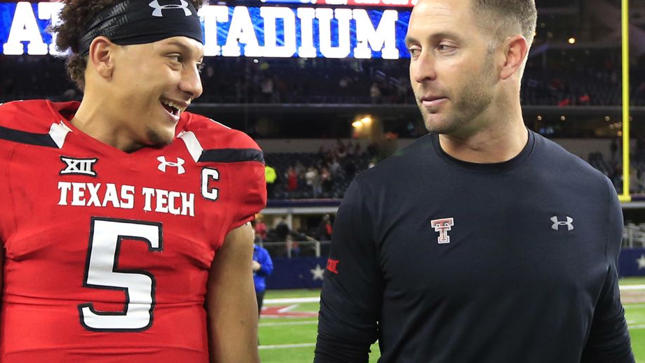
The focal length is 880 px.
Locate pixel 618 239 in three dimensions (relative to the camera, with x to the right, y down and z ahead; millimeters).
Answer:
(724, 141, 2201)

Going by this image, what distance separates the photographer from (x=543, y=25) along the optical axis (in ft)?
140

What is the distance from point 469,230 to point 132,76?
33.8 inches

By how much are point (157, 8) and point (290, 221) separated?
23967 millimetres

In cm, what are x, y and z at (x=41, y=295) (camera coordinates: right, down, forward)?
(-61, 25, 189)

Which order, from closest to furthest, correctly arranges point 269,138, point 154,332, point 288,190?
point 154,332 < point 288,190 < point 269,138

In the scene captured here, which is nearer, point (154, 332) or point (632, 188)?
point (154, 332)

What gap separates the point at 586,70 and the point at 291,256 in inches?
937

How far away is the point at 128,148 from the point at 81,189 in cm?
18

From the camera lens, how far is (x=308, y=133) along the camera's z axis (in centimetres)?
3315

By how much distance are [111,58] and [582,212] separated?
1.18 m

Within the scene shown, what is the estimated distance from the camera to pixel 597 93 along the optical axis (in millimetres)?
36175

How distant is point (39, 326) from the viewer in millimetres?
1874

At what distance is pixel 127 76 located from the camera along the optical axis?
206 cm

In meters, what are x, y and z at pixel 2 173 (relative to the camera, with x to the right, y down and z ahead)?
(-0.71, -0.02, 1.94)

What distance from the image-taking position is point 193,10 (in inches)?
86.3

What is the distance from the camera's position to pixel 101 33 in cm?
209

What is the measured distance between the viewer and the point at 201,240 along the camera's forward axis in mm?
2024

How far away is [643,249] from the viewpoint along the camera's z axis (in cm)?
2237

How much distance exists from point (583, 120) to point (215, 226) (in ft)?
121

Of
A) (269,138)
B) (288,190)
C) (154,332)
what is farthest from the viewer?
(269,138)

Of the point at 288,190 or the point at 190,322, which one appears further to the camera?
the point at 288,190
